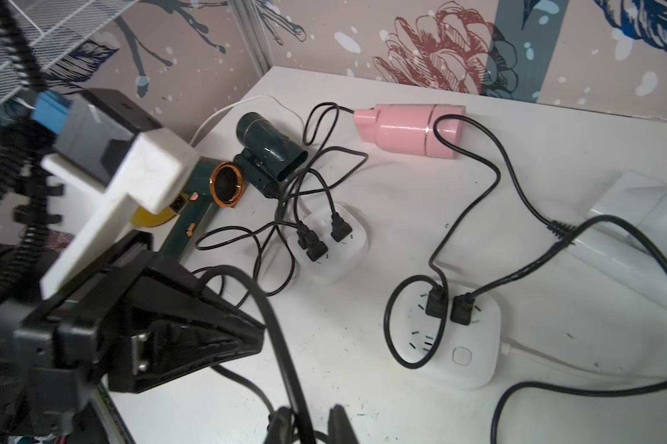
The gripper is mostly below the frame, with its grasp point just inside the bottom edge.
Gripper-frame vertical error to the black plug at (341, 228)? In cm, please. 5.5cm down
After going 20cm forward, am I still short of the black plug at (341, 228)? yep
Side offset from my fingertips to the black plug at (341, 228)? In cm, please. 4.0cm to the right
